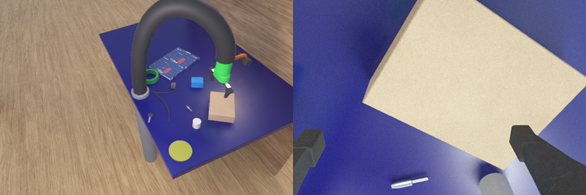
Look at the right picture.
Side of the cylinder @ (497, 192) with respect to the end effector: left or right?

right

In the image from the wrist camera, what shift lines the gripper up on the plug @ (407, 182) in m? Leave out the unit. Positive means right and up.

(-0.013, -0.123)

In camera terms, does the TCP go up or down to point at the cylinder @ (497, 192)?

down

